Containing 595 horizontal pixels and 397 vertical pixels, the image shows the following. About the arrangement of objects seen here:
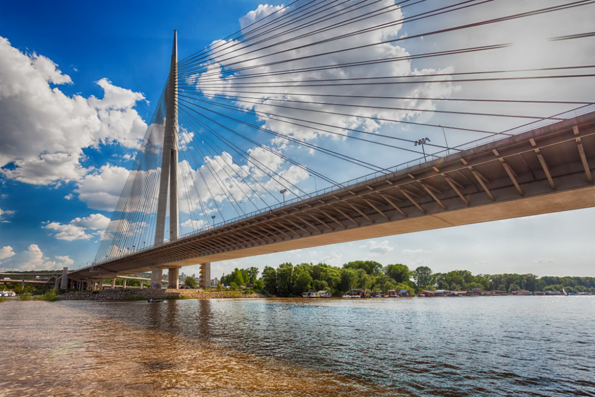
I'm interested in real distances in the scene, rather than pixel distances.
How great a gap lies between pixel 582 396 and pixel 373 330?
521 inches

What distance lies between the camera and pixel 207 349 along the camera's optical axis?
1377 cm

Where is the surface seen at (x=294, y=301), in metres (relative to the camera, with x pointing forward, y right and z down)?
(68.69, -0.57, 22.60)

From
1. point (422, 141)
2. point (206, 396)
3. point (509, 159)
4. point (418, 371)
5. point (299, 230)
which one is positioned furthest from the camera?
point (299, 230)

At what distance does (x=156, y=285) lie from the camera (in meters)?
72.1

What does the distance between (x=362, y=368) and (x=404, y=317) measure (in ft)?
77.2

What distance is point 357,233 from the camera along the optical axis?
31.4 m

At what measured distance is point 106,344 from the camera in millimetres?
14469

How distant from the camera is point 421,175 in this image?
2136 centimetres

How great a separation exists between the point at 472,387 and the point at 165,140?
61.5 meters

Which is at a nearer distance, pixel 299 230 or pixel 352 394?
pixel 352 394

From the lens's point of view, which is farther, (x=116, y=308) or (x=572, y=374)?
(x=116, y=308)

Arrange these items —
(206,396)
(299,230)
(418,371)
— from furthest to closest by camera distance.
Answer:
(299,230) → (418,371) → (206,396)

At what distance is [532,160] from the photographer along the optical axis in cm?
1795

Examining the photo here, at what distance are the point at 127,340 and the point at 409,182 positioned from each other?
1924 centimetres

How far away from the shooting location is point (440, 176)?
2108 centimetres

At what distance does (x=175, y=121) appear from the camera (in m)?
59.4

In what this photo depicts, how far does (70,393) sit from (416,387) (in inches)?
366

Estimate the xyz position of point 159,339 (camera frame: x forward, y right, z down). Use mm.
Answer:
(16297, -7193, 7330)

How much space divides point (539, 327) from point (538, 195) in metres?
13.9

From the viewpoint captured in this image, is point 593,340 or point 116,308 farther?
point 116,308

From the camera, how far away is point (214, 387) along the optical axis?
849 cm

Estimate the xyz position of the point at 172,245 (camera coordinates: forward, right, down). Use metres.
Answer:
(53.62, -21.38, 8.07)
